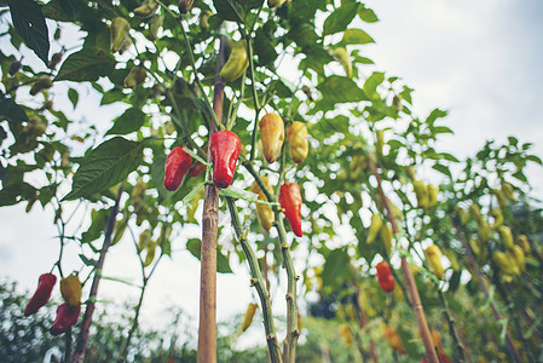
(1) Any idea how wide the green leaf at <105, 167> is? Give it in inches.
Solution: 1.8 in.
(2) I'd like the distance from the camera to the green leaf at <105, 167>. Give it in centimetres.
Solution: 41.9 cm.
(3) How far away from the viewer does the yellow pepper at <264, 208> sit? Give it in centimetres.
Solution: 42.8 cm.
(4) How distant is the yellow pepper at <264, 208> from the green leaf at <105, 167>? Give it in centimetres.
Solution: 19.0 cm.
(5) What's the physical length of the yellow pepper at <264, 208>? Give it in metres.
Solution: 0.065 m.
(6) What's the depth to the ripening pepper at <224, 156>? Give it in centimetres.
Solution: 33.7 cm.
